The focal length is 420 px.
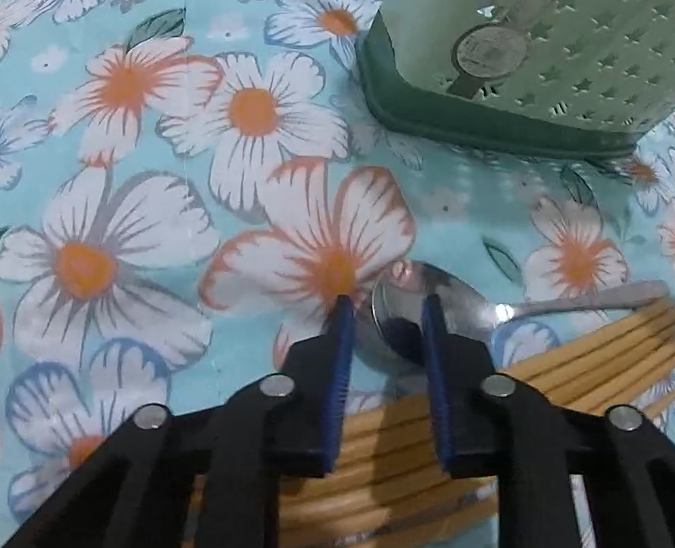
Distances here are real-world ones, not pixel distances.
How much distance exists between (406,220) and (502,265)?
0.040 m

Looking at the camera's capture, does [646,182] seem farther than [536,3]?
Yes

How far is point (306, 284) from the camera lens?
0.395 ft

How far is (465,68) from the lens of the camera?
0.127 m

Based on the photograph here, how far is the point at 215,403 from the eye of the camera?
107mm

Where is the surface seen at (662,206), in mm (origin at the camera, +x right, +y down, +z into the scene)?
(184, -31, 184)

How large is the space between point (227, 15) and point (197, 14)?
0.045 ft

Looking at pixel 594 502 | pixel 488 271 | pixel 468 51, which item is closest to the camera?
pixel 594 502

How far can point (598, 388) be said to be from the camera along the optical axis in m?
0.133

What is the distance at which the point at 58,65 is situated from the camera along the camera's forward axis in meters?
0.130

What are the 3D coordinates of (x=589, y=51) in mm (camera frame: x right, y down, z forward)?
(88, -76, 112)

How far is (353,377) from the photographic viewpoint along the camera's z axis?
0.387 ft

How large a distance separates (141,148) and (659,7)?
0.177 m

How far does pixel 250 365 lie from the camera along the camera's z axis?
0.112 meters

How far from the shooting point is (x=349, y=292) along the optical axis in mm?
124

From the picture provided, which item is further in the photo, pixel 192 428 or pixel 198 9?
pixel 198 9

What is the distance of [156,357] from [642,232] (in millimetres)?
218

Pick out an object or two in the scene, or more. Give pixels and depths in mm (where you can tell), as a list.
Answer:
- table (115, 100): 127 mm
- metal spoon (421, 318)
